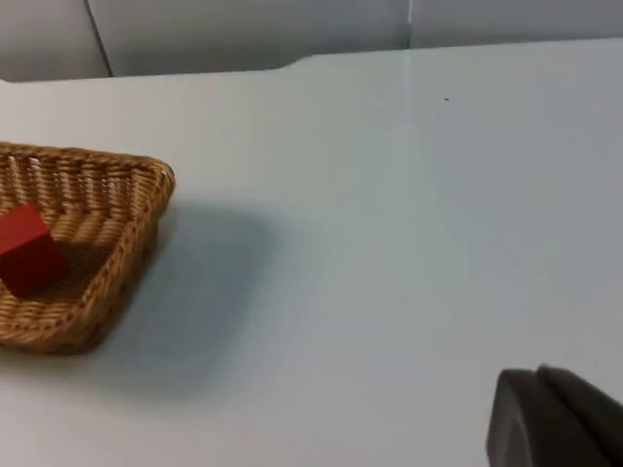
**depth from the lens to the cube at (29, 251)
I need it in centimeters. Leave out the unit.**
49

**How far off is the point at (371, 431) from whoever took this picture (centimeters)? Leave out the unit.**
41

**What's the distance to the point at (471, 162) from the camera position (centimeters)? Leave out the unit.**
60

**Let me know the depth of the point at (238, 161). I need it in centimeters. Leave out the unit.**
63

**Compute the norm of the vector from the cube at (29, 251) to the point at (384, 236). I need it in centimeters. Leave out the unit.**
30

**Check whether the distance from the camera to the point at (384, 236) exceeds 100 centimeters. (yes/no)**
No.

